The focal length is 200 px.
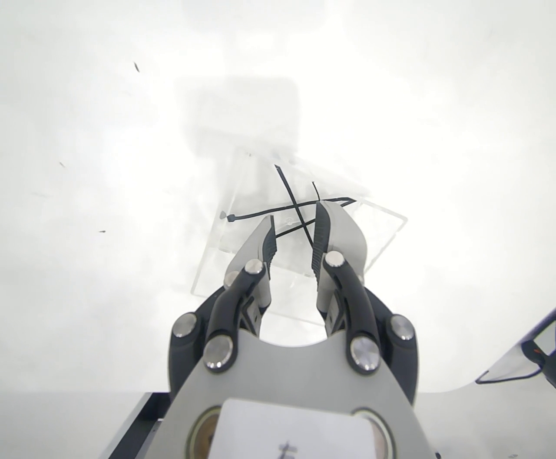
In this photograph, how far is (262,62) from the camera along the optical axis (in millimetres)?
100

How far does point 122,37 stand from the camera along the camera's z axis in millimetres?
92

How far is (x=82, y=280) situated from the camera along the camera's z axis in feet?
0.510

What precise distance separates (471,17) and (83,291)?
0.317m

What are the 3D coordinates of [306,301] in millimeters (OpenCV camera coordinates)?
(11, 84, 187)

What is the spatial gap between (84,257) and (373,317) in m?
0.201

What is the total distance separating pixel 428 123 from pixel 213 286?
0.656ft

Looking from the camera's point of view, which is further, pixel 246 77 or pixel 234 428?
pixel 246 77

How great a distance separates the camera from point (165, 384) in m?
0.232

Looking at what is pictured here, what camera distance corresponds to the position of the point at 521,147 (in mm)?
129

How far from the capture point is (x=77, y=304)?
167 mm

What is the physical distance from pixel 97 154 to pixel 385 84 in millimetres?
171

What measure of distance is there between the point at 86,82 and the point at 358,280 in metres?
0.164

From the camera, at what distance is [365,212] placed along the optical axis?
14.5cm

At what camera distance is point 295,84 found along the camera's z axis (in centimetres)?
10.5

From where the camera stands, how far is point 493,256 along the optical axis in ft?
0.569

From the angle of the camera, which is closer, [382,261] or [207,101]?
[207,101]

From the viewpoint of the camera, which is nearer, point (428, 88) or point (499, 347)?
point (428, 88)

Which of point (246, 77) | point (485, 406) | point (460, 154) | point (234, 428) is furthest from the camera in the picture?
point (485, 406)

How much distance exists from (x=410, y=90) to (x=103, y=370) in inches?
14.91

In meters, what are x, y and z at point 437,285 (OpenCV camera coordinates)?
(0.138, 0.068, 0.187)

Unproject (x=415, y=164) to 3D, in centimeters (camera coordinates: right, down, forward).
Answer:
(8.1, -3.3, 13.0)

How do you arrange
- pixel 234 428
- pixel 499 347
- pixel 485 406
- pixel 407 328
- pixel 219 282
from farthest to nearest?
pixel 485 406 > pixel 499 347 > pixel 219 282 > pixel 407 328 > pixel 234 428
